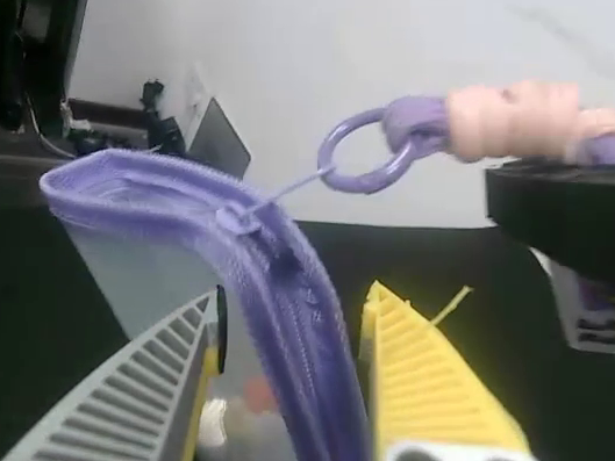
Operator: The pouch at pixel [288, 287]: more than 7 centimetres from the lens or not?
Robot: Yes
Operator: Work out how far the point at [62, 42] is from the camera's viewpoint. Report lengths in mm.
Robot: 1360 millimetres
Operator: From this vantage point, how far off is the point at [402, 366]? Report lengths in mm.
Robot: 107 millimetres
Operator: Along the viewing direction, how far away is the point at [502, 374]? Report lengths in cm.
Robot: 50.2 centimetres
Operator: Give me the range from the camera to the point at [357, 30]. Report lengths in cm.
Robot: 91.9 centimetres
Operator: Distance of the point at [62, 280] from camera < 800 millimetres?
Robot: Yes
